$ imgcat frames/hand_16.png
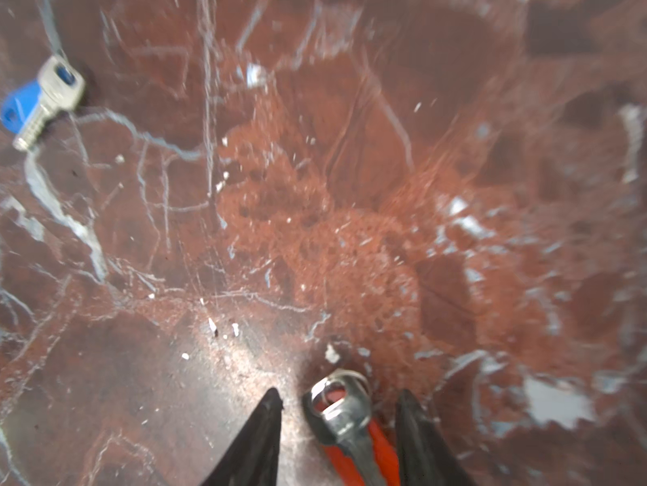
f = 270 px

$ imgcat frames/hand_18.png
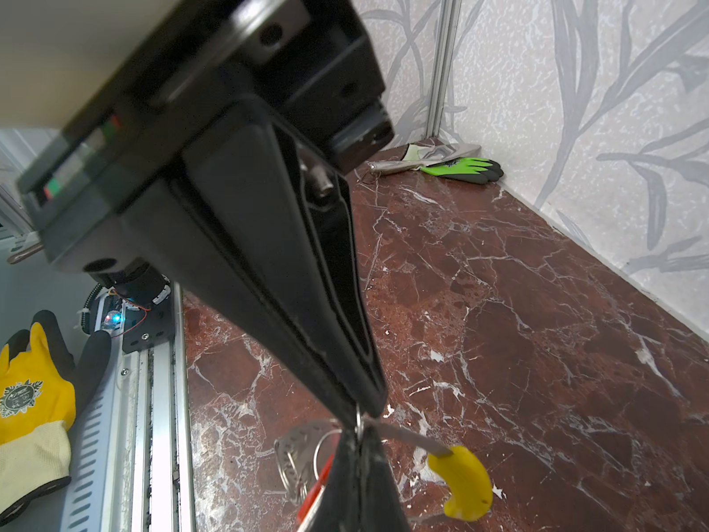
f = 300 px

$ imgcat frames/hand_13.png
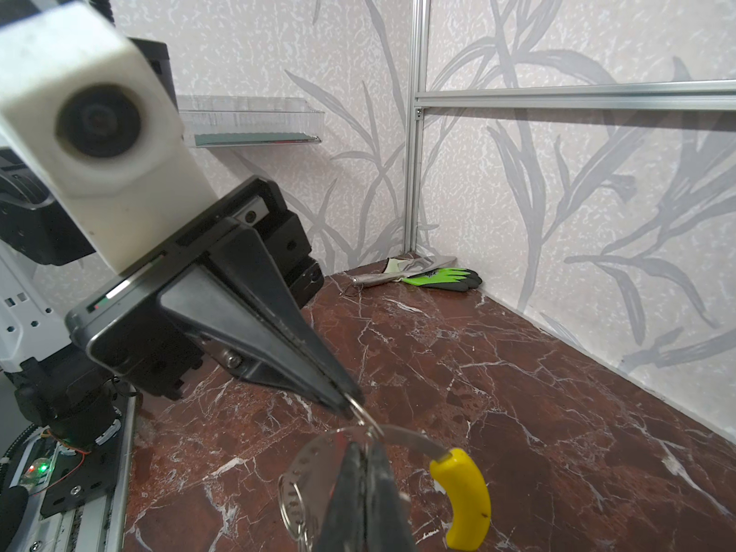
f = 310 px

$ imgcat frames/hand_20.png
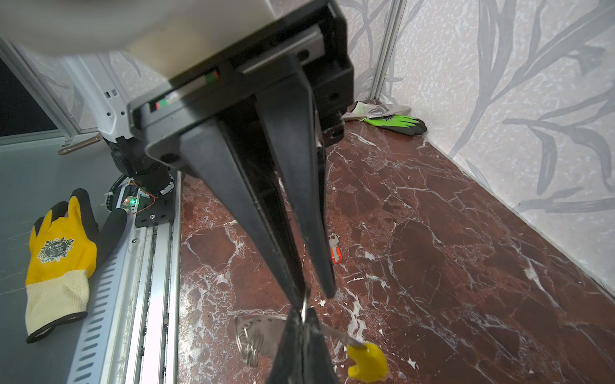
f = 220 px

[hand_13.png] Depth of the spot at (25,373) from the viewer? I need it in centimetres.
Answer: 32 cm
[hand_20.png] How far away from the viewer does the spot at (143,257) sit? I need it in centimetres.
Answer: 39 cm
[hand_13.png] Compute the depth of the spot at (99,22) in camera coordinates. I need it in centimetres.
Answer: 7 cm
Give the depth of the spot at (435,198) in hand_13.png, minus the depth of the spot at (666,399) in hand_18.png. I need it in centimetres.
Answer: 48 cm
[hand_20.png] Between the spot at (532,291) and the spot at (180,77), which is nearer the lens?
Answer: the spot at (180,77)
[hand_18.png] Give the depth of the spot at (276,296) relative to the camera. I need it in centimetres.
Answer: 7 cm
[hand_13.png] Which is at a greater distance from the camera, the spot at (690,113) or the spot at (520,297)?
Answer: the spot at (520,297)
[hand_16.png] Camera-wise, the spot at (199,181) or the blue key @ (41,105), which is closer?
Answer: the spot at (199,181)
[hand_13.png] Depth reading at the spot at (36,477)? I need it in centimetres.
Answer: 37 cm
